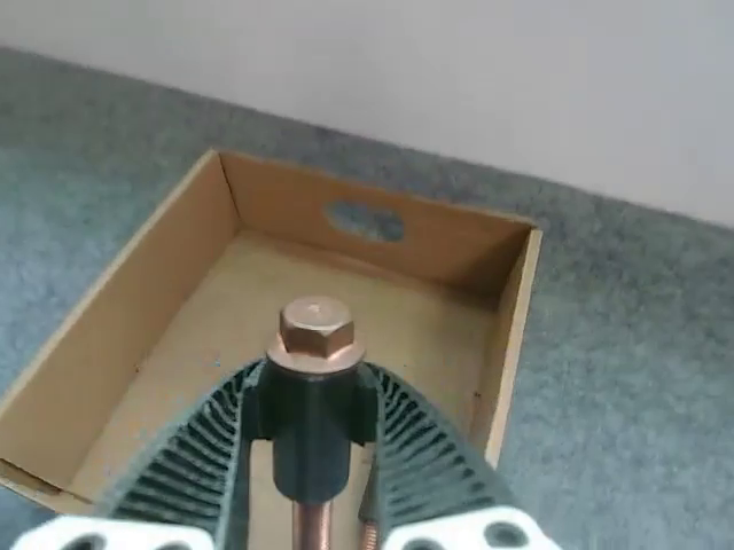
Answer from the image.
Let me check the distance from the dark sleeve at <309, 431> to the cardboard box at <126, 311>. Give it in cm. Roughly is fine. Don't use digits. Twenty centimetres
Let me check the distance from the spot at pixel <53, 183> to the spot at pixel <688, 32>. Give it in cm. Roughly is fine. Don't use digits. Forty-four centimetres
Let me check the distance from the spot at pixel <327, 353> to the spot at pixel <21, 218>. Give it in cm. Roughly is fine. Don't use digits. Thirty-eight centimetres
Let me check the distance from the spot at pixel <96, 464> to the spot at pixel <484, 264>. Give it in cm. Roughly is fine. Don't use digits. Twenty-three centimetres
Depth reading at the spot at pixel <53, 183>? Give it in cm. Roughly is fine. Don't use digits. Forty-one centimetres
Estimate the camera's range to the spot at pixel <21, 218>. Give it in cm. Roughly is fine. Don't use digits. Thirty-eight centimetres
